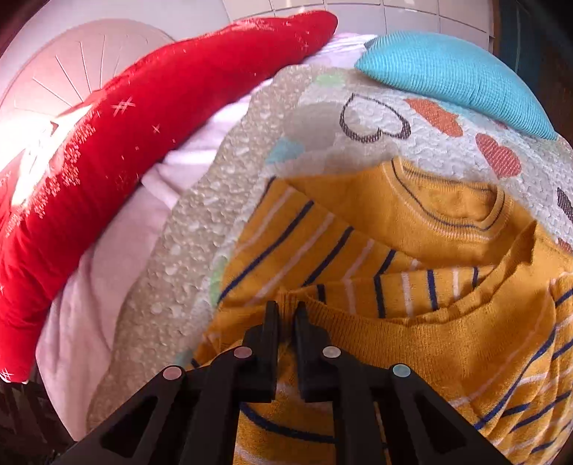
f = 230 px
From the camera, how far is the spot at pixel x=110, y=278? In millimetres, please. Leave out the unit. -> 239
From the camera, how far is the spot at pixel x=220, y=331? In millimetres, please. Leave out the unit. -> 148
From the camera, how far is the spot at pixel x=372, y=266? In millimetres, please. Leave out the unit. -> 166
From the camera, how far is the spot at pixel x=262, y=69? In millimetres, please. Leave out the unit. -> 422
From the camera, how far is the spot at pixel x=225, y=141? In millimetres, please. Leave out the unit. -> 322
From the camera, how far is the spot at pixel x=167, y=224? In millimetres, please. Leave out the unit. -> 248
